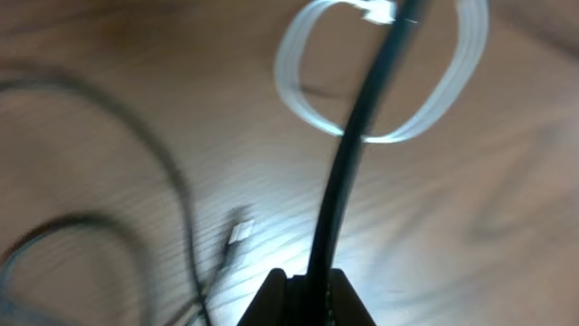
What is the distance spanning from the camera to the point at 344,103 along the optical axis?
238 mm

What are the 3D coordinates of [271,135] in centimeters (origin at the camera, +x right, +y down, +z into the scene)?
(-1.1, -1.7, 23.1)

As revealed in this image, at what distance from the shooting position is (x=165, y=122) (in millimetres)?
218

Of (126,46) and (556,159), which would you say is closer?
(126,46)

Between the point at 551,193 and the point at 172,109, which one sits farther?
the point at 551,193

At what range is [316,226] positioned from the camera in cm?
24.1

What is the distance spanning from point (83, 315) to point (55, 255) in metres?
0.040

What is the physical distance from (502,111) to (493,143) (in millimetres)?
24

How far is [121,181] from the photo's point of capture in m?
0.218

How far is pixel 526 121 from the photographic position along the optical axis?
268 mm

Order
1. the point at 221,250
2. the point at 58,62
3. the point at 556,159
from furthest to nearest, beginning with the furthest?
1. the point at 556,159
2. the point at 221,250
3. the point at 58,62

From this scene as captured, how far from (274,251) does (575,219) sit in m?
0.249

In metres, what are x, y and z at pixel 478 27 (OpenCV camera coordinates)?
(0.132, -0.094, 0.250)

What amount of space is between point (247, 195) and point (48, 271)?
0.395 ft

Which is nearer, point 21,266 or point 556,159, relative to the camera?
point 21,266

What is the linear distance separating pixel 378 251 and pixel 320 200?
58mm

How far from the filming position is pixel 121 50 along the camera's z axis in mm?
209

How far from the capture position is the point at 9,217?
0.209 m

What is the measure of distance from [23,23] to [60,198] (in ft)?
0.311

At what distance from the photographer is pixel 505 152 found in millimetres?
268

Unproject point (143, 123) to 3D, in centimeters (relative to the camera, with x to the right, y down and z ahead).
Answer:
(-8.3, -2.3, 21.6)

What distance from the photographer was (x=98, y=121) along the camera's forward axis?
21.1 centimetres

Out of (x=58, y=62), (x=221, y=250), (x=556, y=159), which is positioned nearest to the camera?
(x=58, y=62)
